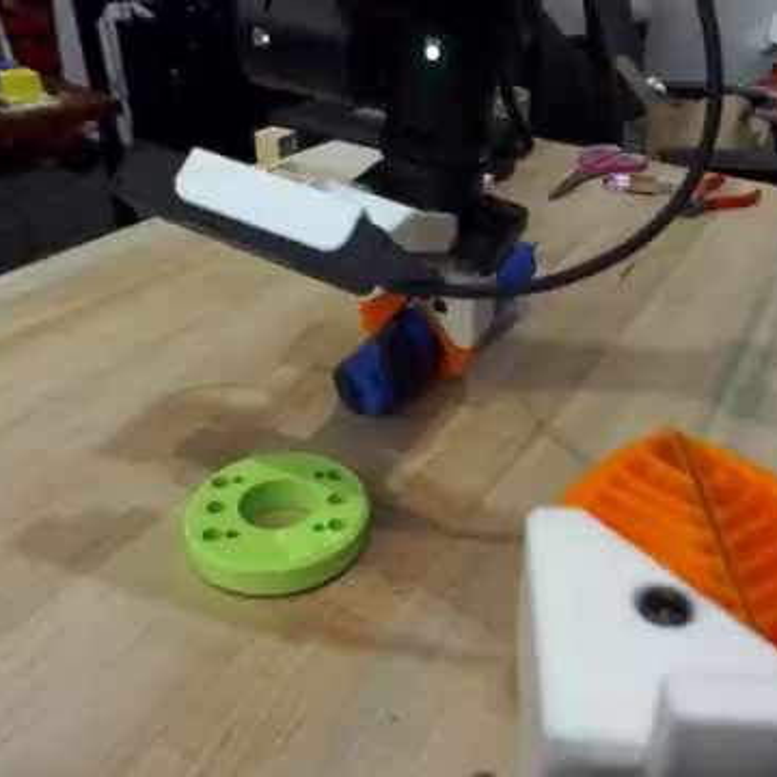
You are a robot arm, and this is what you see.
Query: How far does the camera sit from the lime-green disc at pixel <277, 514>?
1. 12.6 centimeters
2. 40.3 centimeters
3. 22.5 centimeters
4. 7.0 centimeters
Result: 2.
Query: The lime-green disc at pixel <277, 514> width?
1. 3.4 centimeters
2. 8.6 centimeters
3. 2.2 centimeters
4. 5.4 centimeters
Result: 2.
